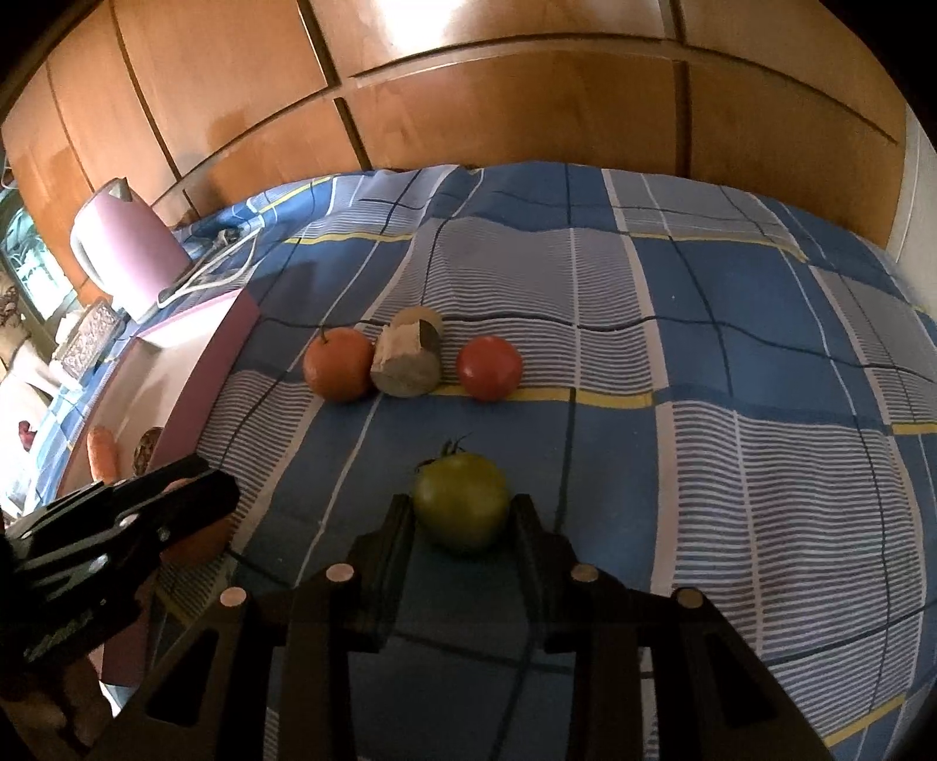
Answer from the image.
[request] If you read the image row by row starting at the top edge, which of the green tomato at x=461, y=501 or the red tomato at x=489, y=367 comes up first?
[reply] the red tomato
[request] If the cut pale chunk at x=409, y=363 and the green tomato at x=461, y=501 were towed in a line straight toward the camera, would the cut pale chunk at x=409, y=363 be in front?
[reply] no
